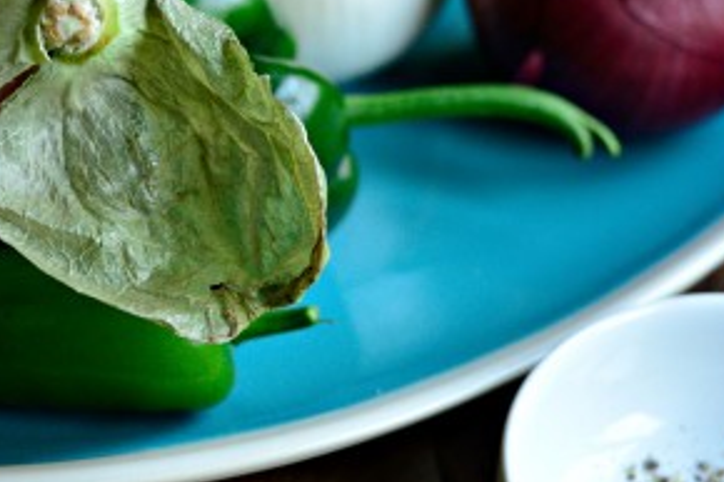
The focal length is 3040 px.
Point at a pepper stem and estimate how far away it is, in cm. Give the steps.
Position in the image: (485, 111)
Endpoints: (345, 96), (610, 128)
Size in pixels = √((610 − 345)² + (128 − 96)²) = 267 px
Actual size ≈ 5.3 cm
Depth = focal length × actual size ÷ size in pixels = 3040 × 5.3 ÷ 267 = 60.3 cm
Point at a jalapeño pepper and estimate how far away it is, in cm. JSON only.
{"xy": [23, 338], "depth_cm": 55.0}
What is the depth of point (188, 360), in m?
0.55
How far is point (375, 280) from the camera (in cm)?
59.2
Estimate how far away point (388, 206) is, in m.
0.61
